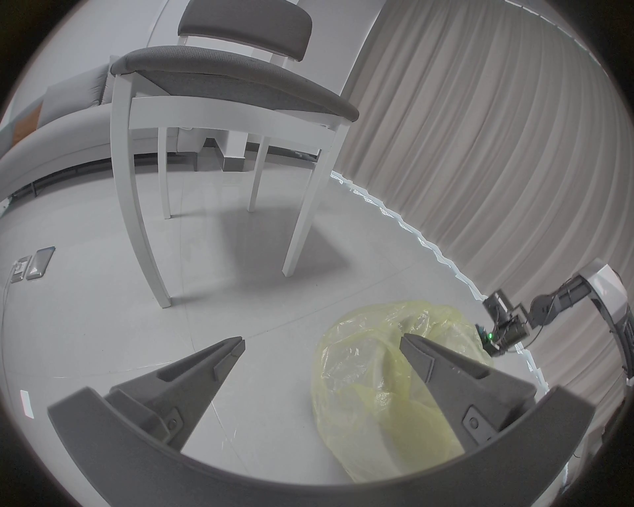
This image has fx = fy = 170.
the surface at x=393, y=118 depth estimate = 47.4 inches.
the surface at x=426, y=126 observed depth = 40.7 inches.
distant one of the surface at x=387, y=394, the surface at x=363, y=348 = The surface at x=363, y=348.
